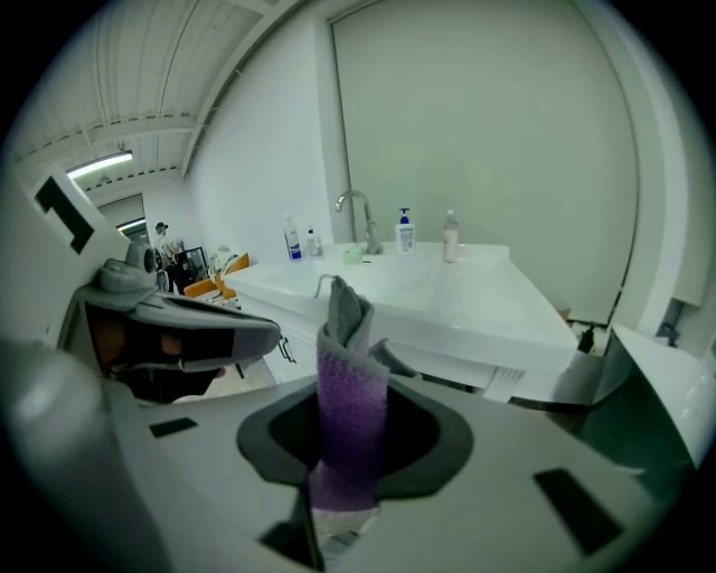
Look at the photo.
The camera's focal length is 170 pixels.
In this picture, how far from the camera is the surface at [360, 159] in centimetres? 79.1cm
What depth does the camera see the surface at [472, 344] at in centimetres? 18.2cm
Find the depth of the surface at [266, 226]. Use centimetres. 113.7cm
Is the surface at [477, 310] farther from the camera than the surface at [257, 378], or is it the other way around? the surface at [257, 378]
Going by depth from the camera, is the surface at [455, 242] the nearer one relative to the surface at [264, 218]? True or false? true
